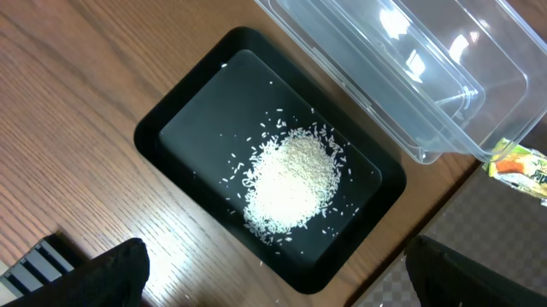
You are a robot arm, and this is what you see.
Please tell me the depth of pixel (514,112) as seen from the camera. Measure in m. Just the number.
0.30

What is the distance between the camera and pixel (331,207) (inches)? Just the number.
14

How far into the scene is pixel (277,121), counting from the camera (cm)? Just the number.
35

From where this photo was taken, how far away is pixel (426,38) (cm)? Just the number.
36

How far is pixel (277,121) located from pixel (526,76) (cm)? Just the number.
28

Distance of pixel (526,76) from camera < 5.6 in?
no

